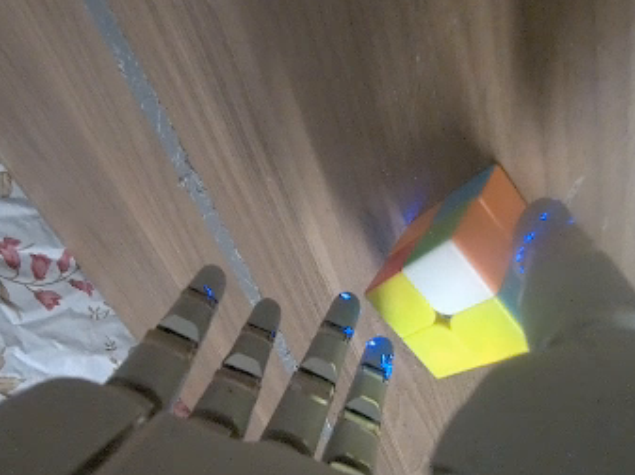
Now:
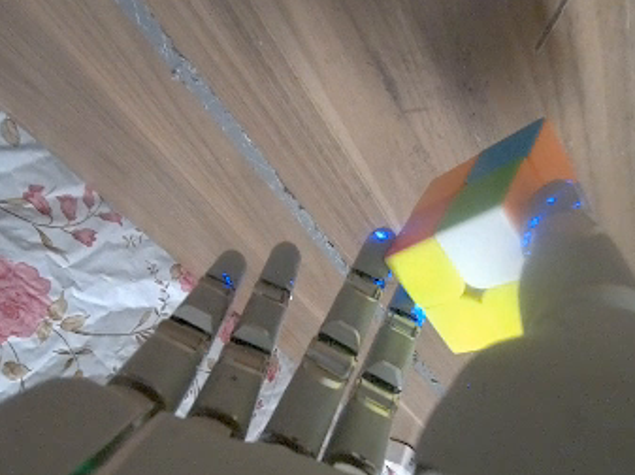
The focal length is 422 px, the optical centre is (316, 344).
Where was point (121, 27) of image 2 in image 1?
[140, 128]
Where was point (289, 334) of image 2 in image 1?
hidden
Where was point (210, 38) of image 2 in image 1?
[221, 161]
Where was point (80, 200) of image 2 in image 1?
[54, 263]
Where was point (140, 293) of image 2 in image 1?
[89, 368]
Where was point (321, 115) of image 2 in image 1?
[312, 253]
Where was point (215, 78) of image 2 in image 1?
[219, 194]
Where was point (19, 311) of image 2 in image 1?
out of view
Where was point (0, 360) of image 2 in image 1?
out of view
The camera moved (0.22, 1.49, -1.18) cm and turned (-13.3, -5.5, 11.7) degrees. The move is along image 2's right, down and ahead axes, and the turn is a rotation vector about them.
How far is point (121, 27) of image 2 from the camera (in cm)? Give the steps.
In image 1: (140, 128)
Lens distortion: small, but non-square pixels can throw off triangulation
Estimated depth ≈ 24.8 cm
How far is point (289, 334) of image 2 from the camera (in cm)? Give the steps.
In image 1: hidden, so can't triangulate
Estimated depth ≈ 59.6 cm
